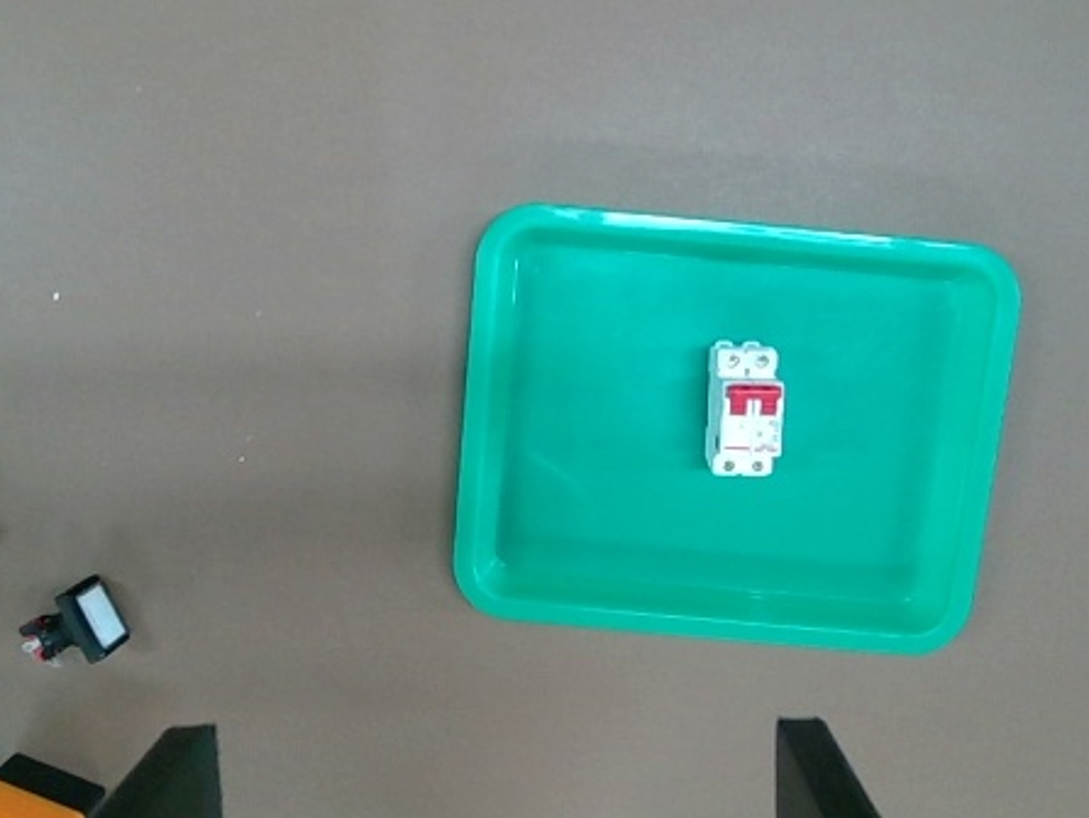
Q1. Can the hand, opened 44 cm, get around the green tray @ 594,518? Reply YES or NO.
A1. YES.

